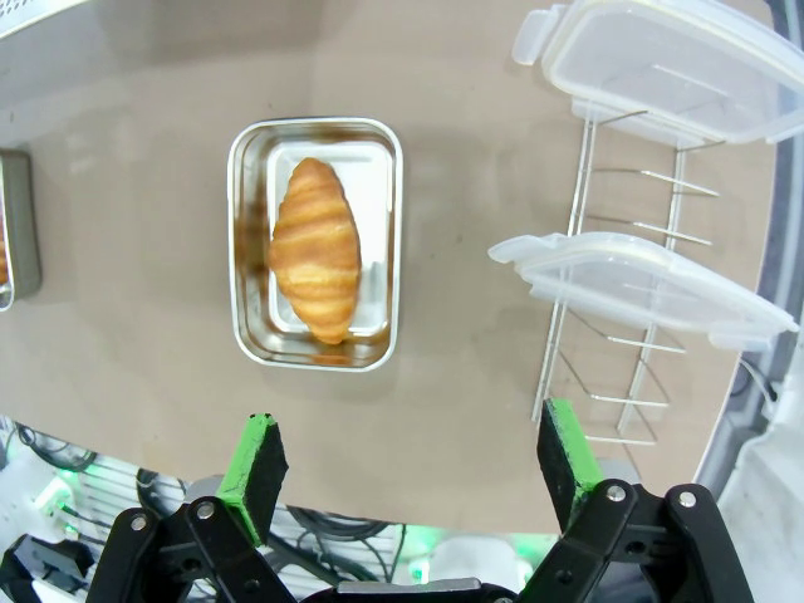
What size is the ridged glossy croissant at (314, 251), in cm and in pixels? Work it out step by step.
True size: about 13.8 cm
Opposite edges: (314, 160), (314, 336)
Size in the image = 336 - 160 = 176 px
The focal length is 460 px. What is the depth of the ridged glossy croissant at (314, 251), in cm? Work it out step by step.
Distance from the camera = focal length * true size / size in the image = 460 * 13.8 / 176 = 36.1 cm
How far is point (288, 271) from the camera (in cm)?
33.3
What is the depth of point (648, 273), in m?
0.207
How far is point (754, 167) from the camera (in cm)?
32.1
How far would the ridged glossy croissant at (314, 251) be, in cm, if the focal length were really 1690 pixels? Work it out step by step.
Distance from the camera = focal length * true size / size in the image = 1690 * 13.8 / 176 = 132.5 cm
